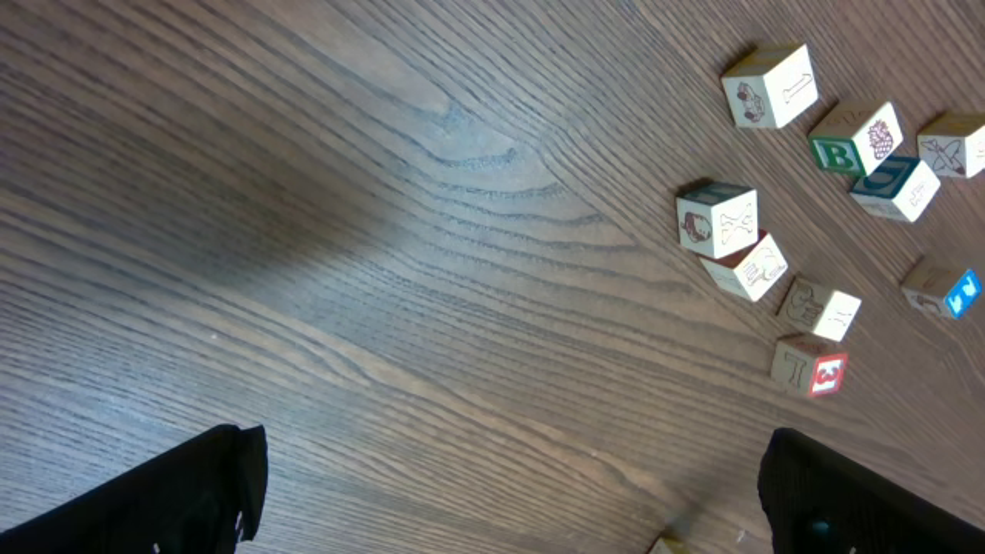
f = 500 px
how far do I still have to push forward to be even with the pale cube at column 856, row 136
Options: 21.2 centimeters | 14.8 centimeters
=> 21.2 centimeters
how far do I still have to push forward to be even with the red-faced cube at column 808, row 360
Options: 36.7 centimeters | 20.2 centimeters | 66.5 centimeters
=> 20.2 centimeters
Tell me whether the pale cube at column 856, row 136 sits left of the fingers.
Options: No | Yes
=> No
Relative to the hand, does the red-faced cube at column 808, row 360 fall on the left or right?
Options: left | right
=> right
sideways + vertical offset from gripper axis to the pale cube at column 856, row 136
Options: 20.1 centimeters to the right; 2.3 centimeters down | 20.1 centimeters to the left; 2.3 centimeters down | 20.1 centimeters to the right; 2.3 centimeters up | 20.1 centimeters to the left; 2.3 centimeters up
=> 20.1 centimeters to the right; 2.3 centimeters up
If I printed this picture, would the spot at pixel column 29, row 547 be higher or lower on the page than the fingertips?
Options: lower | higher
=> lower
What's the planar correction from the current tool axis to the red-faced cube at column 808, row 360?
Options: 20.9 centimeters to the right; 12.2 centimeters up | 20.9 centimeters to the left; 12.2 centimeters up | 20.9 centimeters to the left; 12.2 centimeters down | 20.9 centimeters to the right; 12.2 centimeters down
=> 20.9 centimeters to the right; 12.2 centimeters down
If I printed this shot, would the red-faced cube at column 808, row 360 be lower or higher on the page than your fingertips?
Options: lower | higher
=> higher
